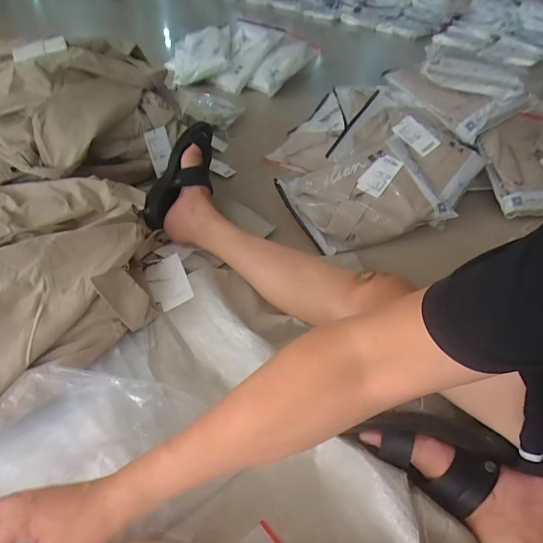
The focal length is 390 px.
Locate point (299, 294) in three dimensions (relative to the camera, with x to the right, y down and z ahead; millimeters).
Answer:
(47, 38, 655)

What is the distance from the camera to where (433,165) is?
3.425 feet

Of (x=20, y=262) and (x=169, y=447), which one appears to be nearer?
(x=169, y=447)

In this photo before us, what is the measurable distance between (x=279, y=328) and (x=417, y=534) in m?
0.350

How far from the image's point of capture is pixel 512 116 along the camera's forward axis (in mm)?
1189

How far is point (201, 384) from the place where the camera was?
2.007 ft

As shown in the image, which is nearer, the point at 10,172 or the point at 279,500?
the point at 279,500

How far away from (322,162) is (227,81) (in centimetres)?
81.2

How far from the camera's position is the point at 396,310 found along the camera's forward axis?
1.038 feet

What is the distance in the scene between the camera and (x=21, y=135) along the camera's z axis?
0.805m

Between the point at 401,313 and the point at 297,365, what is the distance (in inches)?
4.04

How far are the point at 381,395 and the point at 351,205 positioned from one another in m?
0.684

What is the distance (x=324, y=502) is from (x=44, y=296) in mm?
512

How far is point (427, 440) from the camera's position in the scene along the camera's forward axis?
0.482m

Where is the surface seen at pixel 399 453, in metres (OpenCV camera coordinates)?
(0.161, 0.229, 0.489)

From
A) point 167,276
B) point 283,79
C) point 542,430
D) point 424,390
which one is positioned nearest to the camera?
point 424,390

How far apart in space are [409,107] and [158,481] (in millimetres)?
1172

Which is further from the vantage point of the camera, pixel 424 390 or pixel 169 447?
pixel 169 447

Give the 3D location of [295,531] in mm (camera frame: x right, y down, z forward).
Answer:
(29, 315, 471)

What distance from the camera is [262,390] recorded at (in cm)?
35.9

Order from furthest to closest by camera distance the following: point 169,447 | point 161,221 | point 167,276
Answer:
point 161,221 → point 167,276 → point 169,447

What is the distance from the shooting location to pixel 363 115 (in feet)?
3.697

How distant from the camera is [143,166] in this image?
0.973 m
